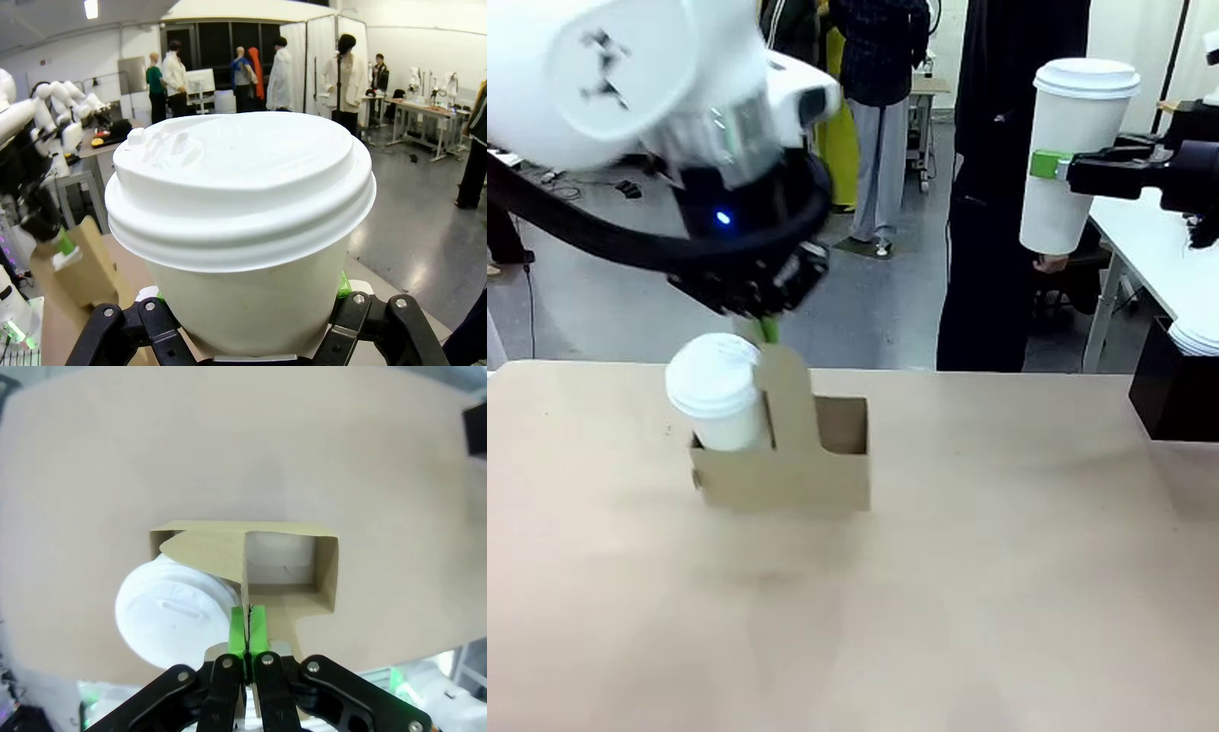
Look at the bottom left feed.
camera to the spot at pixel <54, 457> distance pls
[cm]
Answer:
about 39.9 cm
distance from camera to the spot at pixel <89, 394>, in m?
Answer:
about 0.390 m
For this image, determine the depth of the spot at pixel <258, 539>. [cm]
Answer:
about 42.4 cm
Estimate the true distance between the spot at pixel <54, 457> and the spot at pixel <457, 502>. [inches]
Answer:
about 31.0 in
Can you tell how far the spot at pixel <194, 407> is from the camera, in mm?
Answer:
about 405 mm
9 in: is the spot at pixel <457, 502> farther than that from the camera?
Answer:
yes
